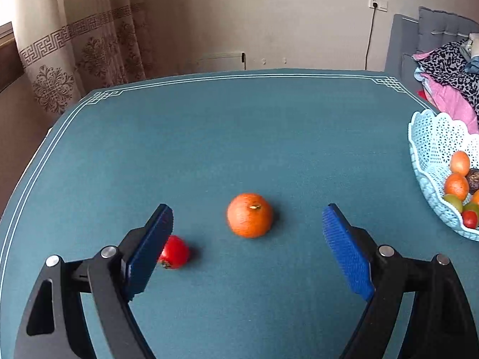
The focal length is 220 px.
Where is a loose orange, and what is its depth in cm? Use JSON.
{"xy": [250, 215], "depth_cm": 17.1}
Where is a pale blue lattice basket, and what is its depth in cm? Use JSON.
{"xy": [430, 144], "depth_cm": 23.9}
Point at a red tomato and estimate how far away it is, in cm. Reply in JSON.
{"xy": [174, 252], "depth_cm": 15.4}
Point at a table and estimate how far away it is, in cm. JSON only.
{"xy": [212, 136], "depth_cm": 28.5}
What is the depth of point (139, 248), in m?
0.072
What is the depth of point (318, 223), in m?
0.194
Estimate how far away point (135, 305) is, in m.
0.132
